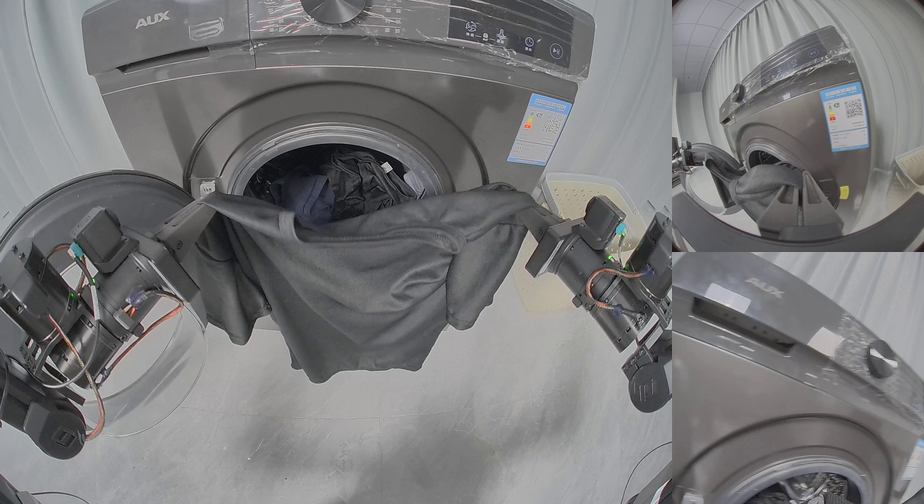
Input: If I'm looking through this camera, how far away is the surface at x=763, y=360? No need to be exact.
Output: Roughly 18 cm.
Input: I wonder if the surface at x=736, y=412 is further away from the camera than the surface at x=897, y=331. Write 1 for yes and 0 for no.
Output: 0
Input: If you measured from the camera, would the surface at x=788, y=296 or the surface at x=922, y=371 be closer?
Output: The surface at x=788, y=296 is nearer the lens.
Input: What's the distance from my viewpoint to the surface at x=716, y=481? No need to be exact.
Output: It's 17 cm away.
Input: Taking 37 cm as the threshold, is the surface at x=802, y=330 beyond it from the camera? Write 1 for yes and 0 for no.
Output: 0
Input: Please compute the straight-line distance between the surface at x=922, y=371 and the surface at x=788, y=296. No need to be exact.
Output: Roughly 138 cm.
